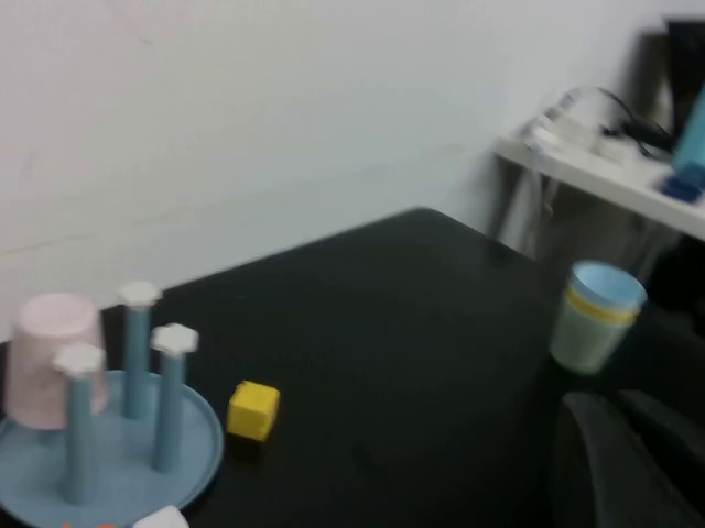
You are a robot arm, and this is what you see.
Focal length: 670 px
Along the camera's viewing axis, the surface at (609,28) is 1.3 meters out.
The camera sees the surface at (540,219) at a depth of 1.4 meters.
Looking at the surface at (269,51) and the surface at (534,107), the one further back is the surface at (534,107).
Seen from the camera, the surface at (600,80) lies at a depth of 1.4 meters.
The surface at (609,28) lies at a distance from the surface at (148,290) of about 1.1 meters.
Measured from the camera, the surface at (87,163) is 0.7 meters away.
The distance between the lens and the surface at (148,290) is 0.6 meters.
